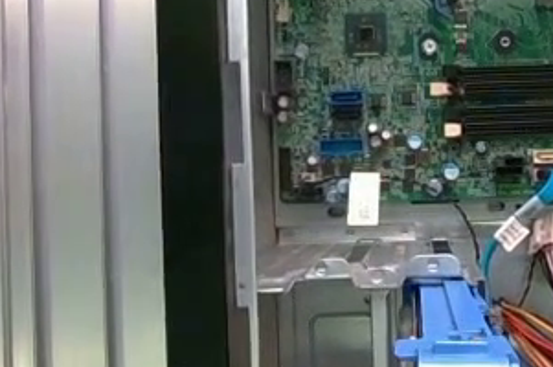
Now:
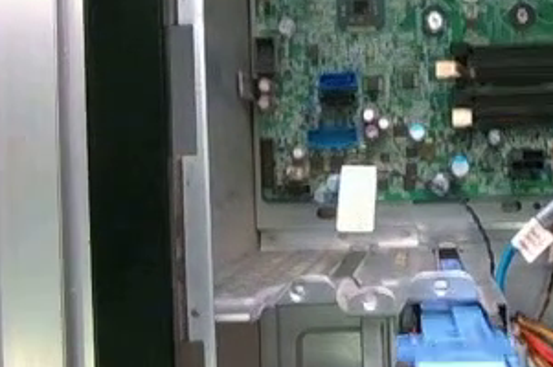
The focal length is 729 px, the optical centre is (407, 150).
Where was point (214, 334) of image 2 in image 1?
[256, 302]
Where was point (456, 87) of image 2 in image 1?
[448, 103]
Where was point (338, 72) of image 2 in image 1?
[347, 90]
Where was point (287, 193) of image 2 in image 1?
[303, 195]
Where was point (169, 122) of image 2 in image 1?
[223, 137]
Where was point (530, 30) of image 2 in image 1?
[511, 54]
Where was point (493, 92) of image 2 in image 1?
[480, 108]
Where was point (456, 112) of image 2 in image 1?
[448, 125]
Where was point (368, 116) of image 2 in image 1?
[372, 128]
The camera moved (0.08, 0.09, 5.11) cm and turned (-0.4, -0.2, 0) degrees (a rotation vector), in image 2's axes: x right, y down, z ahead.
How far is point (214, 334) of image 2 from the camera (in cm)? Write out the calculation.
In image 1: (256, 302)
Lens distortion: small
With the camera's turn undone = (256, 302) rotated by (0.4, 0.2, 0) degrees = (259, 297)
Shift in x = 259 - 214 = 45 px
Pixels from centre = 259 - 407 = -148 px
Depth = (focal length × move right - pixels from centre × move ahead) / shift = (729 × 0.08 - (-148) × 5.11) / 45 = (58.32 - (-756.28)) / 45 = 814.6 / 45 = 18.1 cm
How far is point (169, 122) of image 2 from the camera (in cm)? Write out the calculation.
In image 1: (223, 137)
Lens distortion: small
With the camera's turn undone = (223, 137) rotated by (0.4, 0.2, 0) degrees = (226, 132)
Shift in x = 226 - 169 = 57 px
Pixels from centre = 226 - 407 = -181 px
Depth = (focal length × move right - pixels from centre × move ahead) / shift = (729 × 0.08 - (-181) × 5.11) / 57 = (58.32 - (-924.91)) / 57 = 983.23 / 57 = 17.2 cm
